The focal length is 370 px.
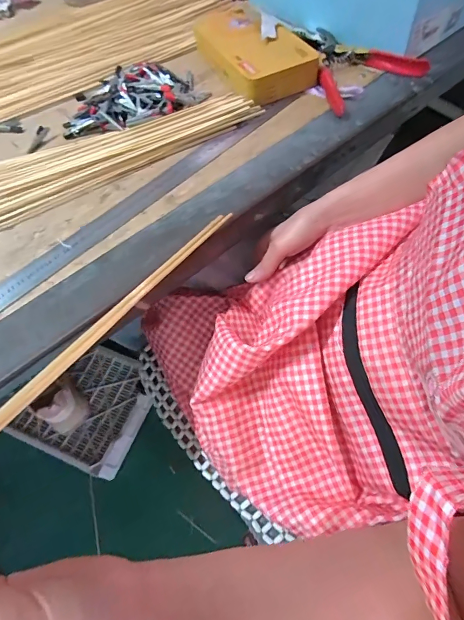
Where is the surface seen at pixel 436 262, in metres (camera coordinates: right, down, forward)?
(0.136, -0.032, 0.235)

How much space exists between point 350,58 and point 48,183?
42.2 centimetres

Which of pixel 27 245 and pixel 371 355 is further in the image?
pixel 27 245

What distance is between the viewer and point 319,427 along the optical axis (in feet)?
1.165

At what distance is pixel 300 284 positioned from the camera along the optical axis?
36.7cm

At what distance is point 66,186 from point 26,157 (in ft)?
0.254

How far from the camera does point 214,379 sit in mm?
372

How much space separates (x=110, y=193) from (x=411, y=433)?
38.2cm

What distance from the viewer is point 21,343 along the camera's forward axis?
327mm

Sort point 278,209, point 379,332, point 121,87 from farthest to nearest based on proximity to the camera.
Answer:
1. point 121,87
2. point 278,209
3. point 379,332

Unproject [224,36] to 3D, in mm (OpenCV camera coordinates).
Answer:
(-9, -392, 504)

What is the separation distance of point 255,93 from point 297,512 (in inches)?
18.10

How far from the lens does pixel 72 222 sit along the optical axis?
39.4cm

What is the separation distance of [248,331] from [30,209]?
0.883 feet

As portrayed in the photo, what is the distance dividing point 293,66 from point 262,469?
0.470m

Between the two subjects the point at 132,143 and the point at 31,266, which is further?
the point at 132,143

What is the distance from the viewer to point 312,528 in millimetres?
345

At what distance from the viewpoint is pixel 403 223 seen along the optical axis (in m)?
0.353

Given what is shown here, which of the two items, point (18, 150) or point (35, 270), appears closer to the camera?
point (35, 270)

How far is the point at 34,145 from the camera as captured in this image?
45.0cm

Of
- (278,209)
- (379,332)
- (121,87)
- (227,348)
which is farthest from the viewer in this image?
(121,87)

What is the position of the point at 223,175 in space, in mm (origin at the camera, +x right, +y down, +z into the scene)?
(-9, -152, 407)

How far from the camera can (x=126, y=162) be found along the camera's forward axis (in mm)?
416
